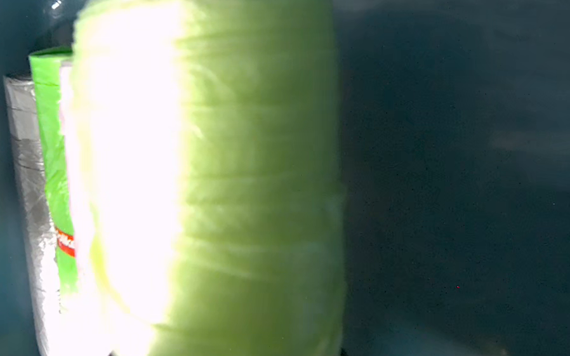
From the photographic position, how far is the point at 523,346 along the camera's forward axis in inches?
4.10

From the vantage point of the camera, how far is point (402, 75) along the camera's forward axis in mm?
103

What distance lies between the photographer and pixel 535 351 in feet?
0.338

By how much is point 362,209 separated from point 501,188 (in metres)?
0.035

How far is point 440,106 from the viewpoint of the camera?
100 mm

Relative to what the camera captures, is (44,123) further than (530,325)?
Yes

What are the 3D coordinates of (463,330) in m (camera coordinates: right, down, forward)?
(0.041, 0.032, 0.112)

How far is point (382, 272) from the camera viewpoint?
0.122m

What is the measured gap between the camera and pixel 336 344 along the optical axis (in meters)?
0.074

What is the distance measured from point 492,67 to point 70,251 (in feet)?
0.543

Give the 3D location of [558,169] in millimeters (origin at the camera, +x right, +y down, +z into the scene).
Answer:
(52, -2, 90)

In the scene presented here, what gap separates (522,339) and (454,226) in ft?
0.081

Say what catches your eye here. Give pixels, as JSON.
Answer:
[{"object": "pale green roll", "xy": [209, 172]}]

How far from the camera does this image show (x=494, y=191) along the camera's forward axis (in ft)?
0.322

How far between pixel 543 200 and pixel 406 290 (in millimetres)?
40

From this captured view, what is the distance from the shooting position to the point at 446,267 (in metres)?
0.110

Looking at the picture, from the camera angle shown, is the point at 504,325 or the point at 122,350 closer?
the point at 122,350
